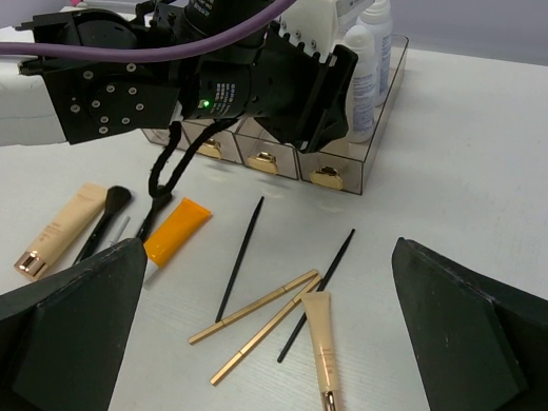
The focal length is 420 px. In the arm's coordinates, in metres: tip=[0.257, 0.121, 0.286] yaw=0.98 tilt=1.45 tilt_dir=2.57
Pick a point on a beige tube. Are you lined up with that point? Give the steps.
Beige tube: at (321, 353)
Where the gripper would land if it went straight down: (320, 381)
Gap right in the image: about 0.003 m
Gap up in the image: about 0.024 m
Image right, in the arm's axes = (cos(yaw), sin(yaw)) = (cos(0.98), sin(0.98)) = (0.557, 0.830)
Image up, in the arm's axes = (-sin(yaw), cos(yaw)) = (-0.830, 0.557)
Move = gap right * image right + gap up * image up = 0.003 * (0.557, 0.830) + 0.024 * (-0.830, 0.557) = (-0.018, 0.016) m
New position = tip + move = (0.257, 0.121) + (-0.018, 0.016) = (0.239, 0.137) m
Length of the move = sqrt((-0.018)^2 + 0.016^2) = 0.024 m
Lined up (within 0.02 m)? 0.024 >= 0.02, so no
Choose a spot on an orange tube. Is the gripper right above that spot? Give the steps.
Orange tube: at (177, 231)
Where the gripper would land if it went straight down: (320, 381)
Gap right in the image: about -0.157 m
Gap up in the image: about 0.168 m
Image right, in the arm's axes = (cos(yaw), sin(yaw)) = (cos(0.98), sin(0.98)) = (0.557, 0.830)
Image up, in the arm's axes = (-sin(yaw), cos(yaw)) = (-0.830, 0.557)
Move = gap right * image right + gap up * image up = -0.157 * (0.557, 0.830) + 0.168 * (-0.830, 0.557) = (-0.227, -0.037) m
New position = tip + move = (0.257, 0.121) + (-0.227, -0.037) = (0.030, 0.084) m
Length of the move = sqrt((-0.227)^2 + (-0.037)^2) = 0.230 m
Lined up (within 0.02 m)? 0.230 >= 0.02, so no
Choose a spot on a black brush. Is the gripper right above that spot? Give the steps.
Black brush: at (106, 215)
Where the gripper would land if it went straight down: (320, 381)
Gap right in the image: about -0.259 m
Gap up in the image: about 0.202 m
Image right, in the arm's axes = (cos(yaw), sin(yaw)) = (cos(0.98), sin(0.98)) = (0.557, 0.830)
Image up, in the arm's axes = (-sin(yaw), cos(yaw)) = (-0.830, 0.557)
Move = gap right * image right + gap up * image up = -0.259 * (0.557, 0.830) + 0.202 * (-0.830, 0.557) = (-0.312, -0.102) m
New position = tip + move = (0.257, 0.121) + (-0.312, -0.102) = (-0.055, 0.019) m
Length of the move = sqrt((-0.312)^2 + (-0.102)^2) = 0.328 m
Lined up (within 0.02 m)? 0.328 >= 0.02, so no
